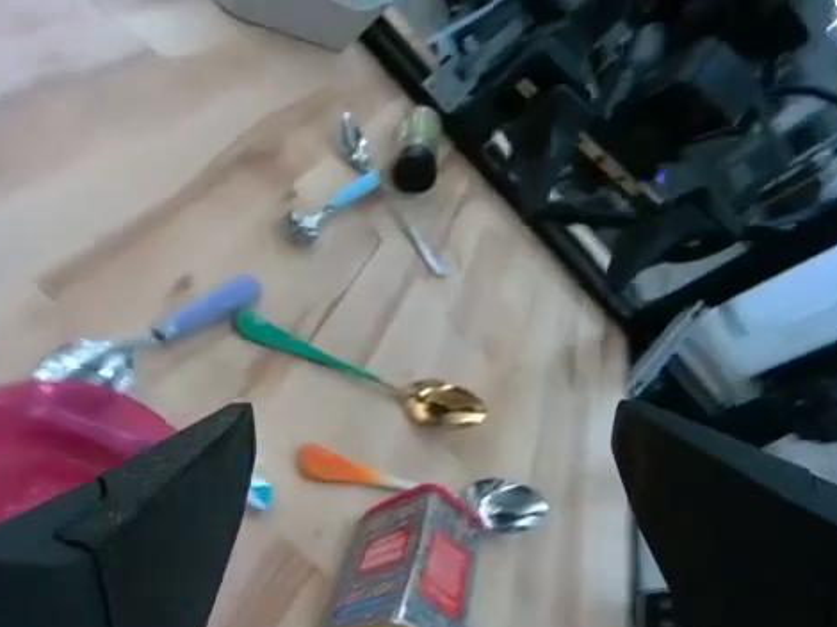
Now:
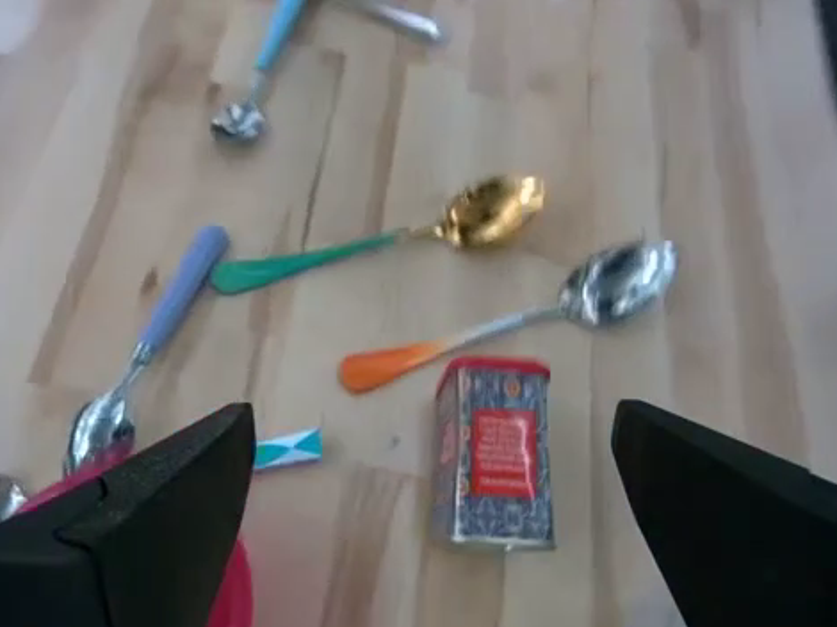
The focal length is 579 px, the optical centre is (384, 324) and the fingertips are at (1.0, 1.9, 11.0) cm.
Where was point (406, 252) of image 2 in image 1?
[373, 395]
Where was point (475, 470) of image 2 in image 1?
[425, 573]
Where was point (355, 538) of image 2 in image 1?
[255, 604]
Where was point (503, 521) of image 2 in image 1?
[433, 625]
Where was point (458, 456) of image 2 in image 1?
[415, 556]
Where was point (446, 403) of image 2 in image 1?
[384, 520]
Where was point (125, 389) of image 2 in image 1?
[136, 348]
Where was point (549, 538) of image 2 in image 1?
out of view
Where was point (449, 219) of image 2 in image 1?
[417, 394]
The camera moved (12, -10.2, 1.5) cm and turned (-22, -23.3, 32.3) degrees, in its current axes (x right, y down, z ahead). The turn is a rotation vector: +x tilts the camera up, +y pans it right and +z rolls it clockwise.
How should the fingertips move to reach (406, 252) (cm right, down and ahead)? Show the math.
Same point in image 1: (373, 395)
Lens distortion: small
With the camera's turn undone = (373, 395) rotated by (22, 23.3, -32.3) degrees = (592, 96)
Disparity in x = 592 − 406 = 186 px
Pixels from centre = 592 − 384 = 208 px
Depth = (focal length × move right − pixels from centre × move ahead) / disparity = (579 × 12 − 208 × 1.5) / 186 = (6948 − 312) / 186 = 6636 / 186 = 35.7 cm
Right of the camera = (x − centre x) × depth / focal length = (406 − 384) × 35.7 / 579 = 1.4 cm
Down from the camera = (y − centre y) × depth / focal length = (252 − 324) × 35.7 / 579 = -4.4 cm
From the fingertips = (right, down, depth) − fingertips = (1.4, -4.4, 35.7) − (1.0, 1.9, 11.0) = (0.4, -6.3, 24.7) cm
Between the fingers? no
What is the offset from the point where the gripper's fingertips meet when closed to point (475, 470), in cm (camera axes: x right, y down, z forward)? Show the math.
Same point in image 1: (425, 573)
Lens distortion: small
With the camera's turn undone = (425, 573) rotated by (22, 23.3, -32.3) degrees = (741, 230)
Disparity in x = 741 − 475 = 266 px
Pixels from centre = 741 − 384 = 357 px
Depth = (focal length × move right − pixels from centre × move ahead) / disparity = (579 × 12 − 357 × 1.5) / 266 = (6948 − 535.5) / 266 = 6412.5 / 266 = 24.1 cm
Right of the camera = (x − centre x) × depth / focal length = (475 − 384) × 24.1 / 579 = 3.8 cm
Down from the camera = (y − centre y) × depth / focal length = (470 − 324) × 24.1 / 579 = 6.1 cm
From the fingertips = (right, down, depth) − fingertips = (3.8, 6.1, 24.1) − (1.0, 1.9, 11.0) = (2.8, 4.2, 13.1) cm
Between the fingers? no
